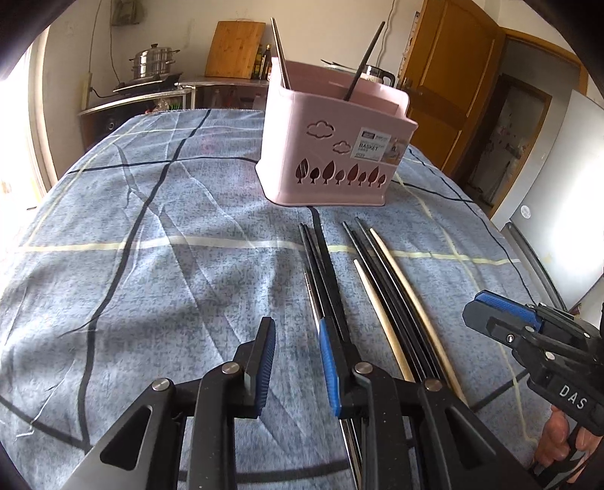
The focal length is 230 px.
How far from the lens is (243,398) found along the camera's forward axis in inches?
2.60

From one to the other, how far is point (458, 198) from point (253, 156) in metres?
0.377

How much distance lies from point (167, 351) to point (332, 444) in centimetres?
10.3

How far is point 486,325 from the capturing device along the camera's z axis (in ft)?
0.345

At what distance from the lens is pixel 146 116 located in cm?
38.0

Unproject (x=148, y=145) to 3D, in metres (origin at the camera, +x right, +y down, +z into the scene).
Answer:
(-0.232, -0.183, 0.267)

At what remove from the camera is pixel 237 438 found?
8.8 cm

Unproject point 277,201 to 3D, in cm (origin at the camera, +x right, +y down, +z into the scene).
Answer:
(-2.1, -6.0, 22.0)

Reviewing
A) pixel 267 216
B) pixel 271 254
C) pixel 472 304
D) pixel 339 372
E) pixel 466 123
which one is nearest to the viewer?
pixel 339 372

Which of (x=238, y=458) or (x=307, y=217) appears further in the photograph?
(x=307, y=217)

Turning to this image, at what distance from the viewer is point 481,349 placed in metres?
0.149

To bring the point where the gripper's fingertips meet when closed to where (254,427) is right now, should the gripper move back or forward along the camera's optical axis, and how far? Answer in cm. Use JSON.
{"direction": "back", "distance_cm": 3.6}

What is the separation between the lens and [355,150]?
0.647ft

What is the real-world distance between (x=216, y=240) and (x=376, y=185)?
7.15 inches

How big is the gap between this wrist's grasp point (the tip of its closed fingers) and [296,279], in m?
0.040

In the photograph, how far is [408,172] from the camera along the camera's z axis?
1.213 ft

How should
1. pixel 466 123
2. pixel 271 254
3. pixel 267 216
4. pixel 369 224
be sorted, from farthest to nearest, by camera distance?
pixel 466 123, pixel 369 224, pixel 267 216, pixel 271 254

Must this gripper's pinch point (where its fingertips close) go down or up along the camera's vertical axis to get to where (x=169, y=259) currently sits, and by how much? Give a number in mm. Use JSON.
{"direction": "up", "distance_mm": 38}

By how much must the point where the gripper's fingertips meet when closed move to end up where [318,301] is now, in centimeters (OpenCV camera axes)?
(1.3, -1.0, 2.3)

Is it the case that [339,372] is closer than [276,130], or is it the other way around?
[339,372]

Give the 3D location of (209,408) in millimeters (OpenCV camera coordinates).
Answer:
(-27, 43, 55)

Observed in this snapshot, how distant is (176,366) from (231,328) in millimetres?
41

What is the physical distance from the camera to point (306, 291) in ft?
0.519

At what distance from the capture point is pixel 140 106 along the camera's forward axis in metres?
0.849

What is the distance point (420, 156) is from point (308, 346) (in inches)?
23.06

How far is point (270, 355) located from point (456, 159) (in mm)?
2037

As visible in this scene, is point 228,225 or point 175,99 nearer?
point 228,225
